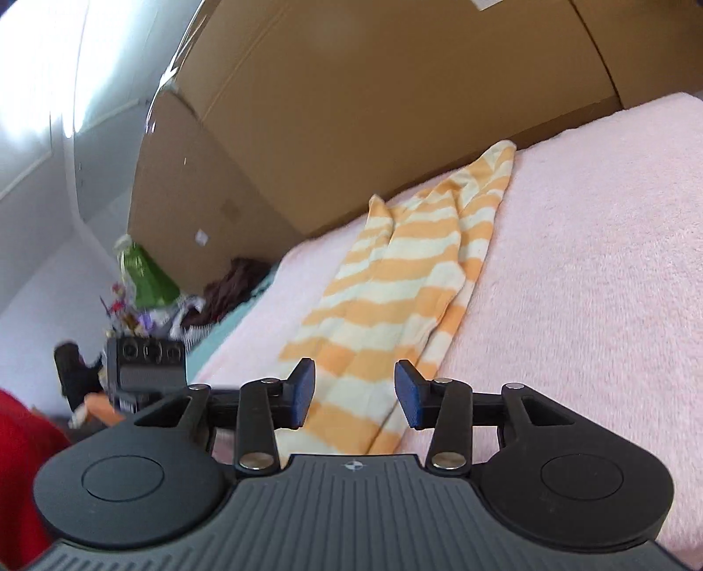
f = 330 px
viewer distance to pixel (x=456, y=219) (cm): 30
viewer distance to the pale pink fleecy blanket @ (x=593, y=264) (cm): 16
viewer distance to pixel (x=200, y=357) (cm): 68
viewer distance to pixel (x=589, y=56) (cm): 24
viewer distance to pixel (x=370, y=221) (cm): 47
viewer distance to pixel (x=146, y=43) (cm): 104
